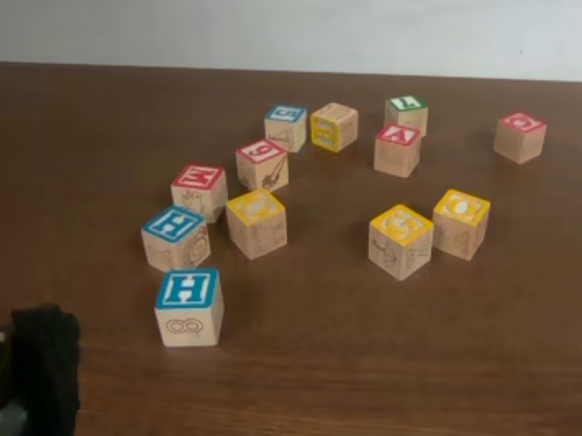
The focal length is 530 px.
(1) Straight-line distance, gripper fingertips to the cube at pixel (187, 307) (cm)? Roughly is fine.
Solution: 21 centimetres
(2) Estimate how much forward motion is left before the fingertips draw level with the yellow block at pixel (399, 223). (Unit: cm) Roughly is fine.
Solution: 21 centimetres
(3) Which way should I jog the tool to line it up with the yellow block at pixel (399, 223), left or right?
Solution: right
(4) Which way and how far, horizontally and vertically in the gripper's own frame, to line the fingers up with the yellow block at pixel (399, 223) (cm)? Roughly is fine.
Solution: 4 centimetres to the right, 13 centimetres down
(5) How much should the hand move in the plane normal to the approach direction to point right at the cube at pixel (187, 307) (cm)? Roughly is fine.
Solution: 8 centimetres to the left, 13 centimetres down
